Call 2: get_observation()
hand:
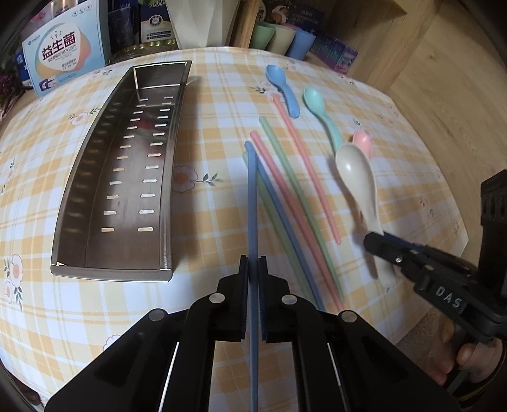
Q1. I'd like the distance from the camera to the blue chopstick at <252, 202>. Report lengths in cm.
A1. About 17 centimetres.

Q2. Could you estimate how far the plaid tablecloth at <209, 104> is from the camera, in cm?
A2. About 23 centimetres.

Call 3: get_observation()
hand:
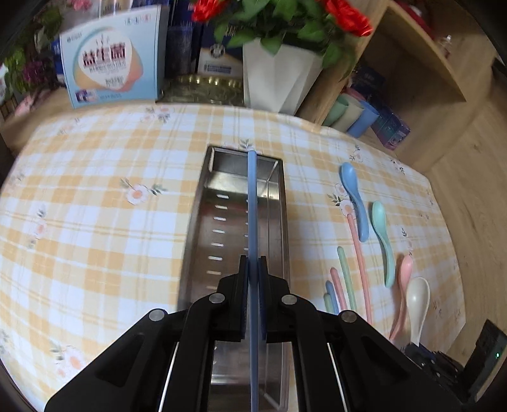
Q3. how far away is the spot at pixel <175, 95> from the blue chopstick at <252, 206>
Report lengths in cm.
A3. About 42 centimetres.

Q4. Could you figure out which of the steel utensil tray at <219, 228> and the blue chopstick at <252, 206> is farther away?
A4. The steel utensil tray.

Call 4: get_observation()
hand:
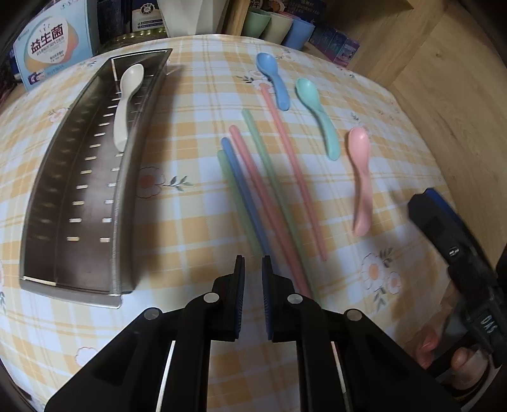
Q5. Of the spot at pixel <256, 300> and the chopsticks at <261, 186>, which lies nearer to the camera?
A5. The spot at pixel <256, 300>.

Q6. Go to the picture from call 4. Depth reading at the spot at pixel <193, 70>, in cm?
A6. About 22 centimetres.

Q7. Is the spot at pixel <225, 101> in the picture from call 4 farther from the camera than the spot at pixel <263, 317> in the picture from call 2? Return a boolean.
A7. True

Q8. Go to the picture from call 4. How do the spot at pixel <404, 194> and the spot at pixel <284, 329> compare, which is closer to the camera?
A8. The spot at pixel <284, 329>.

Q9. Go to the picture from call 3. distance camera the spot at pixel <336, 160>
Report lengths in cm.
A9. About 35 centimetres.

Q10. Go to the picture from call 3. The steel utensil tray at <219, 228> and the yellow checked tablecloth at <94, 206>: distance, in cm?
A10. About 17 centimetres.

